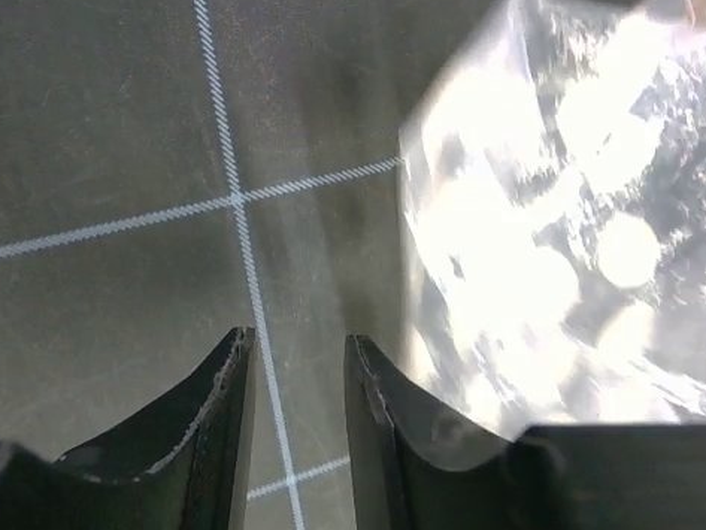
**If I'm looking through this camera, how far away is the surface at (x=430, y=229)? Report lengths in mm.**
Approximately 208 mm

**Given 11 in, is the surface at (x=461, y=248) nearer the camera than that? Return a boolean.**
True

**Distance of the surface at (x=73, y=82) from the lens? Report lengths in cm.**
Approximately 15.3 cm

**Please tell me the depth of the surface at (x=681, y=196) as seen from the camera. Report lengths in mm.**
Approximately 245 mm

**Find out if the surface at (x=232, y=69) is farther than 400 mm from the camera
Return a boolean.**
False

